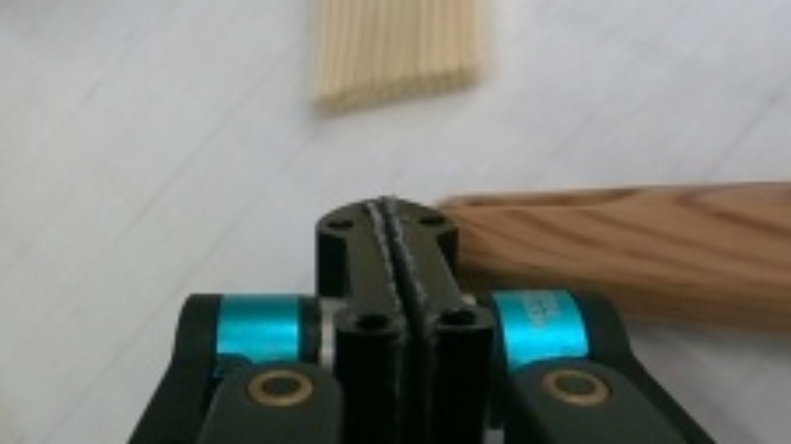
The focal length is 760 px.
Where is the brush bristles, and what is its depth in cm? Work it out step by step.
Pixel: (404, 26)
Edge pixels: (318, 38), (476, 6)
Size in the image = sqrt((476 - 318)**2 + (38 - 6)**2) = 161 px
True size ~ 2.8 cm
Distance from the camera = focal length * true size / size in the image = 760 * 2.8 / 161 = 13.2 cm
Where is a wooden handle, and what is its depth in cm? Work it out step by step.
Pixel: (768, 253)
Edge pixels: (742, 183), (742, 326)
Size in the image = 326 - 183 = 143 px
True size ~ 1.8 cm
Distance from the camera = focal length * true size / size in the image = 760 * 1.8 / 143 = 9.6 cm
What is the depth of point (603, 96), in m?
0.12
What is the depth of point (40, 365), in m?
0.14
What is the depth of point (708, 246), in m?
0.09
